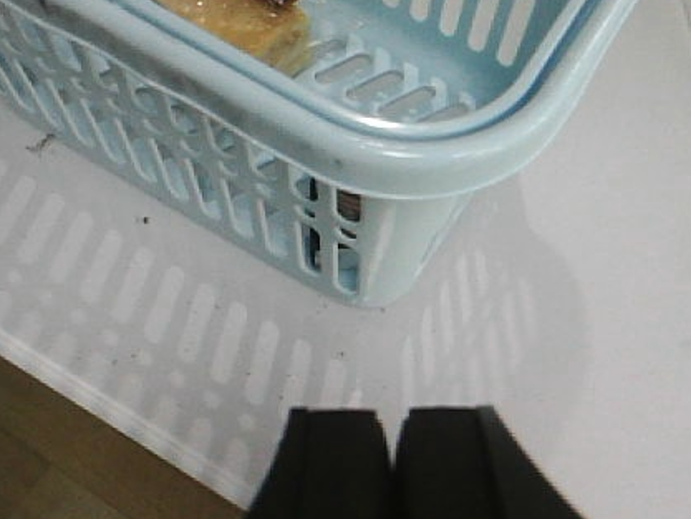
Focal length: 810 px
From where the camera is, is point <348, 514> the more distant one compared to the basket at <400, 145>? Yes or no?
no

How far is point <536, 425> from where the picture was taken? Round it. Write numbers in words.
thirty-nine centimetres

distance from camera to point <497, 203>? Round it. Write numbers in words.
forty-five centimetres

I want to know how far point <105, 388> is from the camera. Round it. Write numbers in words.
thirty-nine centimetres

Between the basket at <400, 145> and point <443, 115>, what's the distance? Round it. Write numbers in words.
twenty-four centimetres

Which has the larger distance to the camera, point <443, 115> or point <115, 130>?
point <443, 115>

What's the spatial distance between point <536, 425> and point <348, 514>? Round it. Write numbers in words.
thirty-two centimetres

